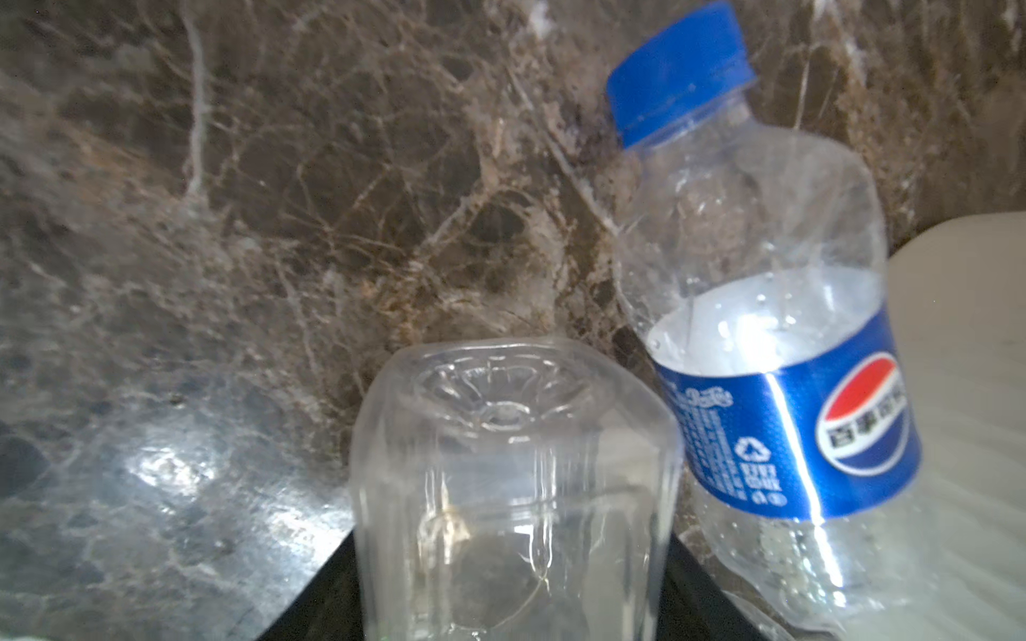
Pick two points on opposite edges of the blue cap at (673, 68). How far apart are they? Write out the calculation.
Physical size ≈ 1.7 cm
Endpoints: (656, 35), (695, 109)
Size in pixels = sqrt((695 - 656)^2 + (109 - 35)^2) = 84 px
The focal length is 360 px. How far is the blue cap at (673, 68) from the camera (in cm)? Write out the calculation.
Distance from the camera = focal length * physical size / size in pixels = 360 * 1.7 / 84 = 7.3 cm
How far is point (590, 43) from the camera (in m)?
0.102
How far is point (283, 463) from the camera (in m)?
0.096
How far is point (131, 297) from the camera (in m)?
0.079
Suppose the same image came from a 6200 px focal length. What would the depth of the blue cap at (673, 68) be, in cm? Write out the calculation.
Distance from the camera = focal length * physical size / size in pixels = 6200 * 1.7 / 84 = 125.5 cm
